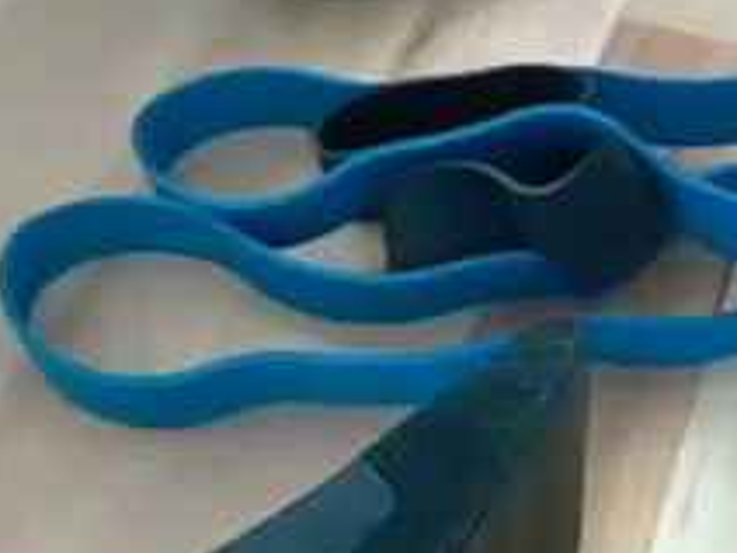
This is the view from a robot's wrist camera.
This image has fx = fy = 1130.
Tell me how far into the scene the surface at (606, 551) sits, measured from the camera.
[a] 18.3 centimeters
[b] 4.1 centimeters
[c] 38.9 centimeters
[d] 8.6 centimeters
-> a
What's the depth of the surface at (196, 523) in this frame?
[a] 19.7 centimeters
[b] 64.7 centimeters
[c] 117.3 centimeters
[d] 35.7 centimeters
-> a
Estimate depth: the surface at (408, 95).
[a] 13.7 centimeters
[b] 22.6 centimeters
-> b
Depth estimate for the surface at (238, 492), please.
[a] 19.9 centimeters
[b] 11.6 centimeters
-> a
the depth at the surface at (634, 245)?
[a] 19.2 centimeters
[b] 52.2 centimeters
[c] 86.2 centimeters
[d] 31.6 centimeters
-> a
